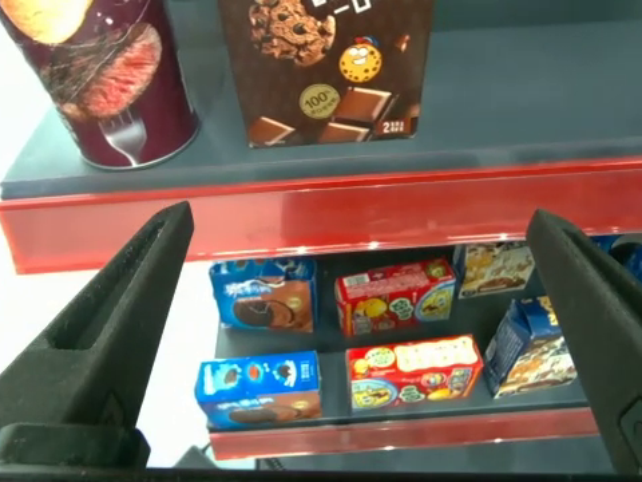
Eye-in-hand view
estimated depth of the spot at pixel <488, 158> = 0.212 metres
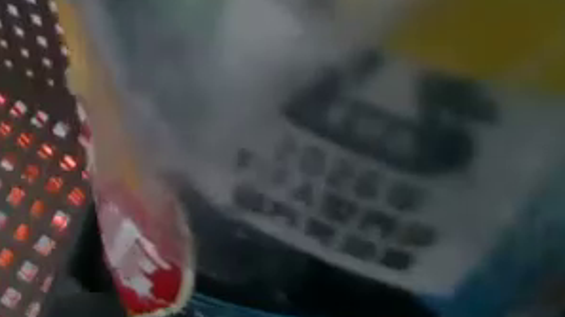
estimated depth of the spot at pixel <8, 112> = 0.247 metres
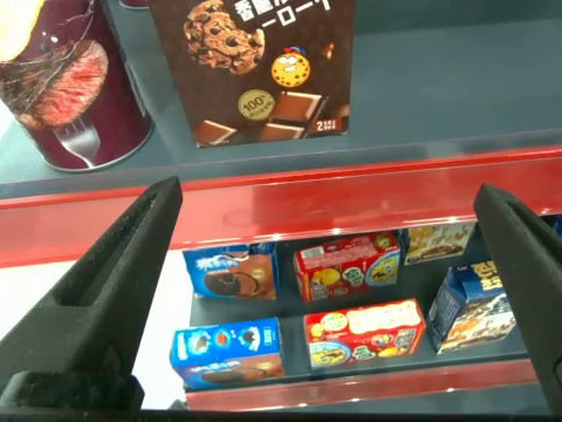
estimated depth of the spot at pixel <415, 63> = 0.259 metres
